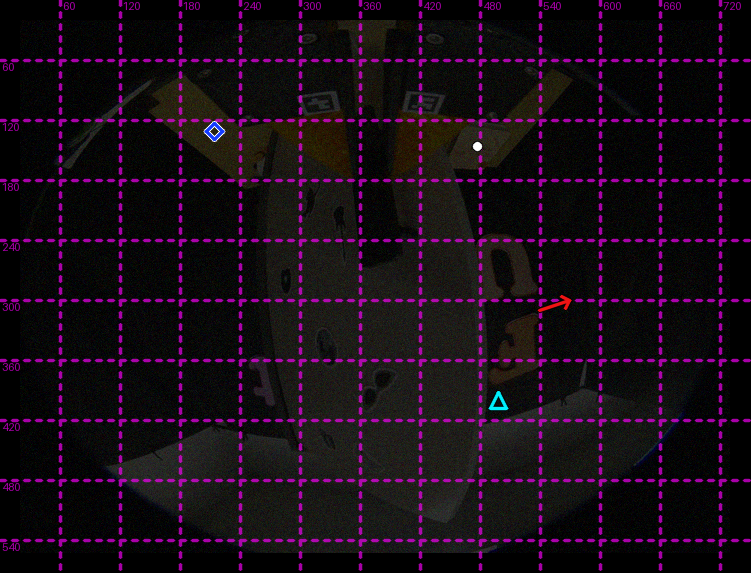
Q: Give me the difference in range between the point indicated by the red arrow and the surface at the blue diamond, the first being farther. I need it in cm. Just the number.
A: 39.7
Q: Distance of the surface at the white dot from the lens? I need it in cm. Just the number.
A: 53.0
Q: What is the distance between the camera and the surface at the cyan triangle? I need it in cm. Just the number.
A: 81.8
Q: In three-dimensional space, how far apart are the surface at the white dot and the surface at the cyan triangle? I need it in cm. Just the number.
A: 106.8
